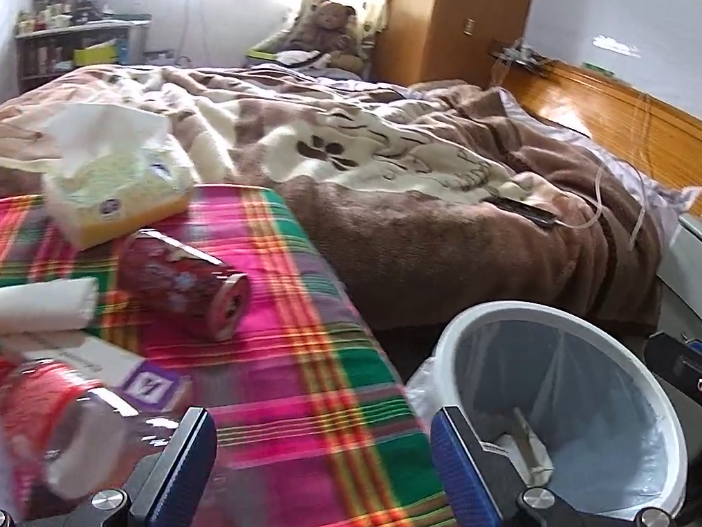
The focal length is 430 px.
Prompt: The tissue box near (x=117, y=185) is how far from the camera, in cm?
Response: 33.5 cm.

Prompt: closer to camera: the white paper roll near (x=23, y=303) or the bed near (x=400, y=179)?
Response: The white paper roll.

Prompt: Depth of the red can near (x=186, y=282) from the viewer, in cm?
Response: 25.1 cm.

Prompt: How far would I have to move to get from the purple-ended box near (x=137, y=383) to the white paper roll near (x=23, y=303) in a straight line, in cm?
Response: 9.5 cm.

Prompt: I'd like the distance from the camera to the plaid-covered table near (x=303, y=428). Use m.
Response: 0.234 m.

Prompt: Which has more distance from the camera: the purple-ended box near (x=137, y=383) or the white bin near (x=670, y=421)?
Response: The white bin.

